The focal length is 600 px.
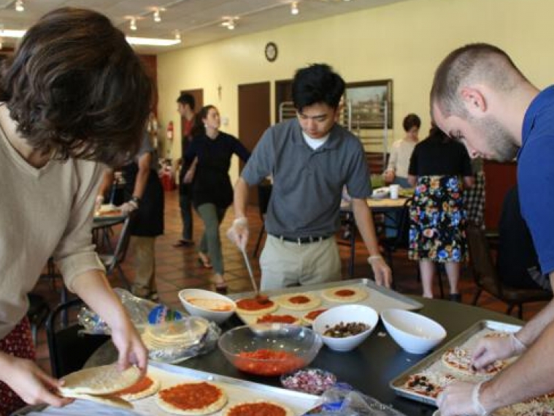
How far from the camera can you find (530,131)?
1084mm

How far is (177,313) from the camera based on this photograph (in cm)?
180

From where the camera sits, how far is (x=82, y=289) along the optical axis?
4.59ft

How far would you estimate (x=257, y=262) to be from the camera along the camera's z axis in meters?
5.94

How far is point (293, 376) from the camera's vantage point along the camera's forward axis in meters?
1.50

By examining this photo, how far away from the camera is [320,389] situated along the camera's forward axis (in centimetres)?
144

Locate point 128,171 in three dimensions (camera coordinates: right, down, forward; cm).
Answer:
(-117, -29, 466)

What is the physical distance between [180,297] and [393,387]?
826 mm

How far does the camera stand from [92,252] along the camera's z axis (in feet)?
4.75

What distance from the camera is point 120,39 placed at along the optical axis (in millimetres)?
1077

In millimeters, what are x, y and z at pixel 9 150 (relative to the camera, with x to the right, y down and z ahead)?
(-530, -113, 1179)

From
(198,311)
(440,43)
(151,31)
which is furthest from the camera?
(151,31)

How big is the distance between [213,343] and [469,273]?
4247 mm

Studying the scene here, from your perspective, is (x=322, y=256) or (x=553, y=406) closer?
(x=553, y=406)

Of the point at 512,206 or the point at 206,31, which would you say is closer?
the point at 512,206

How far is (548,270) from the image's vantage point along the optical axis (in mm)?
988

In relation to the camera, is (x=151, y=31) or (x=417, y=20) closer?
(x=417, y=20)

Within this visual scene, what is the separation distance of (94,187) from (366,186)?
1463mm

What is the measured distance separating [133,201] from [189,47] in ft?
25.5

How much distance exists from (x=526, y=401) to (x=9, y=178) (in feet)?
4.06

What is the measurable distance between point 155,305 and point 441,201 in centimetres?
304

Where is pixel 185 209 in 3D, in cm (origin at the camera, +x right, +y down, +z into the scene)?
(-100, 2, 646)

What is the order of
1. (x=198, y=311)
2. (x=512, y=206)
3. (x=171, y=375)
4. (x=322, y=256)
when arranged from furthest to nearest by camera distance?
(x=512, y=206)
(x=322, y=256)
(x=198, y=311)
(x=171, y=375)
